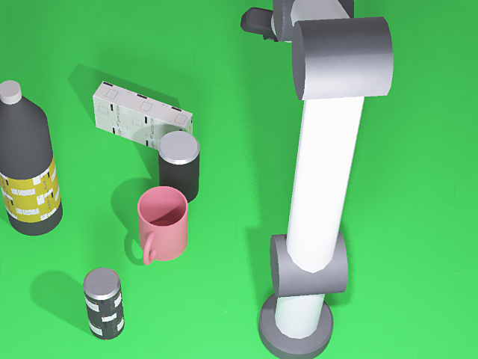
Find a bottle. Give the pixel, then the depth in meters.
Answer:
[27, 164], 1.463 meters

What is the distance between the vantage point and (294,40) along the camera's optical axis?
1.091m

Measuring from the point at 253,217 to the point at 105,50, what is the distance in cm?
45.0

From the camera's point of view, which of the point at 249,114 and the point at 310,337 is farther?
the point at 249,114

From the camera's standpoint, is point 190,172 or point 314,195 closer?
point 314,195

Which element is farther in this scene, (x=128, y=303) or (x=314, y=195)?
(x=128, y=303)

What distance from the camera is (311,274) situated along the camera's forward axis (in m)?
1.340

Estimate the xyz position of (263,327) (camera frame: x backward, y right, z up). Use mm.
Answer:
(-1501, 36, -222)

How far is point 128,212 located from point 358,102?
2.124 ft

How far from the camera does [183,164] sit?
1568 mm

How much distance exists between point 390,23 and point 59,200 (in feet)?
2.441

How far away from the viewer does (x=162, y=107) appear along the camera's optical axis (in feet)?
5.490

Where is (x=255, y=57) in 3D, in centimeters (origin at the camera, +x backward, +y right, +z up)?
(-186.3, 3.1, 22.7)

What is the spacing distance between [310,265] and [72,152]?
565 mm

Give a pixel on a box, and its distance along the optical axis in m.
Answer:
(137, 115), 1.672 m

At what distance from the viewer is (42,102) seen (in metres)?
1.777

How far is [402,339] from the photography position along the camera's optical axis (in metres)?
1.540

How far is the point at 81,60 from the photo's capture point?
1.838 m

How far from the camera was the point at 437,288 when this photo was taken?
1.595 metres
